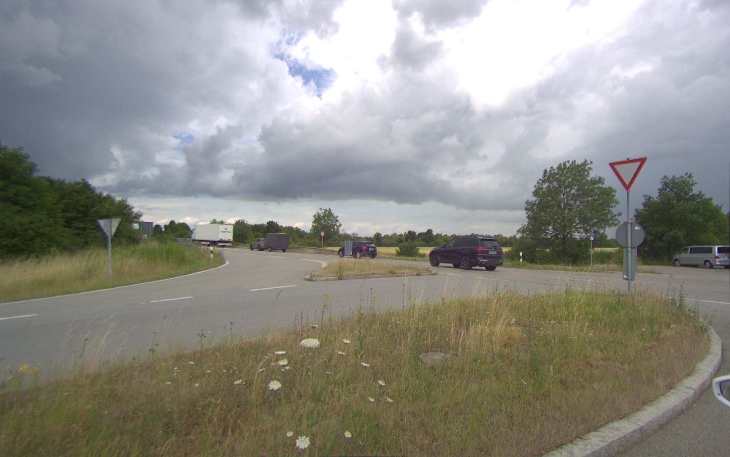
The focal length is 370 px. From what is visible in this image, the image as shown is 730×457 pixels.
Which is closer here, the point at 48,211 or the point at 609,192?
the point at 48,211

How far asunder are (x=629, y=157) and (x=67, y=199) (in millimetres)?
38888

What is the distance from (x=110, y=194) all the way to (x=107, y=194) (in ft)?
2.32

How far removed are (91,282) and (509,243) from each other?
3246 cm

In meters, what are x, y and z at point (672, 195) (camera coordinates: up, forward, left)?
(3.52, 38.71, -31.46)

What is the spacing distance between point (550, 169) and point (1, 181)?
127 ft

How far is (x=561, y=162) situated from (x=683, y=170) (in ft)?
61.6

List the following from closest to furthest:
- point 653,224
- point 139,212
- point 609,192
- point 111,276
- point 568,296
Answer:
point 568,296
point 111,276
point 609,192
point 139,212
point 653,224

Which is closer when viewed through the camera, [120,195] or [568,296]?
[568,296]

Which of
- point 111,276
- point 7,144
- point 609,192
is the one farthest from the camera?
point 609,192

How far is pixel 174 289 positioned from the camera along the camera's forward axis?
1028 centimetres

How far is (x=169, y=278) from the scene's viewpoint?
43.9ft

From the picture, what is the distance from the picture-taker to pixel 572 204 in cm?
3038

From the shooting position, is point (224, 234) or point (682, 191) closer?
point (682, 191)

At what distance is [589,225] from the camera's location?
28.6m

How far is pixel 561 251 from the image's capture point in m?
32.0

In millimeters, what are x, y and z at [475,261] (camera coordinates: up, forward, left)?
(-1553, 20074, -5772)

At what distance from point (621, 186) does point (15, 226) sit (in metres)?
28.4

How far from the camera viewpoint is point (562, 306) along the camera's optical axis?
6.44 meters

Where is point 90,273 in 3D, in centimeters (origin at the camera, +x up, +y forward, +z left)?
(-163, 1506, 1115)

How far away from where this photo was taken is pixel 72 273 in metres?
13.6

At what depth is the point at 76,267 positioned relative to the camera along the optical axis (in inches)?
589

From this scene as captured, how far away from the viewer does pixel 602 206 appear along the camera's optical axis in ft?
98.9
